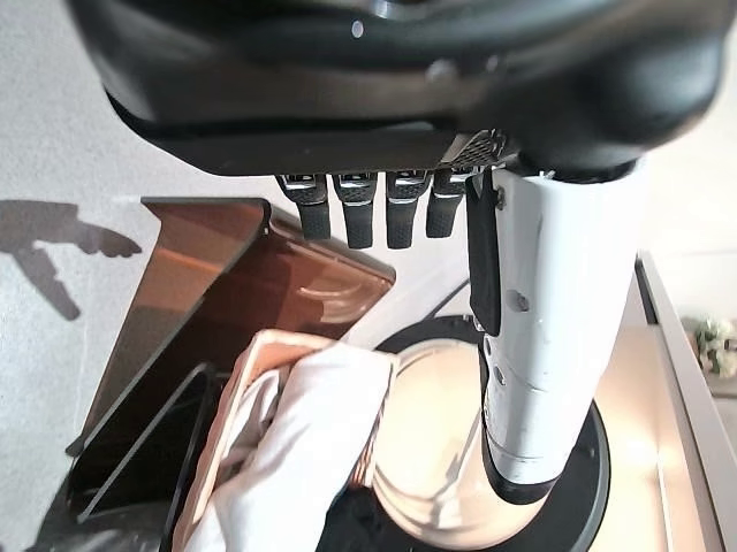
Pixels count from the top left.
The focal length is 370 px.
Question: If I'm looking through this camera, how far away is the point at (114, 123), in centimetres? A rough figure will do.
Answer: approximately 56 centimetres

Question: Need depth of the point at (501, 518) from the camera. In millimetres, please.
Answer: approximately 464 millimetres

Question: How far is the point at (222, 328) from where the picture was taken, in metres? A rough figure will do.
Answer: approximately 0.47 metres

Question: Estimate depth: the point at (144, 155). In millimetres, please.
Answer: approximately 595 millimetres

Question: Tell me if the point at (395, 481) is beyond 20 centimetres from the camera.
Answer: yes

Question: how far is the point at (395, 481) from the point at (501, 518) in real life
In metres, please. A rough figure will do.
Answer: approximately 0.14 metres

